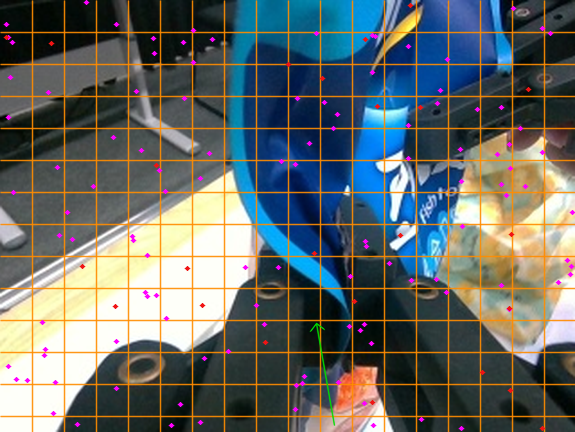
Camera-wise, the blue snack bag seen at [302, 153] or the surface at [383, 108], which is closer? the blue snack bag seen at [302, 153]
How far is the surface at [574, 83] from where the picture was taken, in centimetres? around 13.3 centimetres
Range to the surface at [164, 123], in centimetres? around 188.3 centimetres
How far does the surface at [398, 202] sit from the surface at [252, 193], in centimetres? around 8.5 centimetres
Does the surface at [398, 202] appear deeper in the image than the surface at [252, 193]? yes
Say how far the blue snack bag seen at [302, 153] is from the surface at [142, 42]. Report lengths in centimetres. around 245.7 centimetres
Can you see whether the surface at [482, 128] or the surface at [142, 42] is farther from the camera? the surface at [142, 42]
